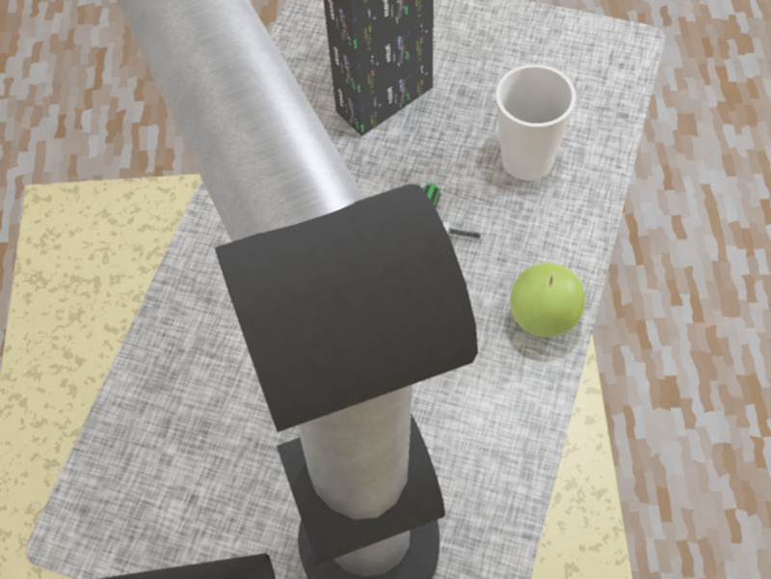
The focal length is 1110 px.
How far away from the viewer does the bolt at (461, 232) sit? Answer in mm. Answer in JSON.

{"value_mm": 978}

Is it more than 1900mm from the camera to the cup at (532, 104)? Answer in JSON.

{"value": false}

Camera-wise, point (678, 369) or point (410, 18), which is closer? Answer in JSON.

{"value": "point (410, 18)"}

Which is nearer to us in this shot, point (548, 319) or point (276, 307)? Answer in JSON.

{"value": "point (276, 307)"}

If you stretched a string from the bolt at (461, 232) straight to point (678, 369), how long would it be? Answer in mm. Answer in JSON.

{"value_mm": 718}

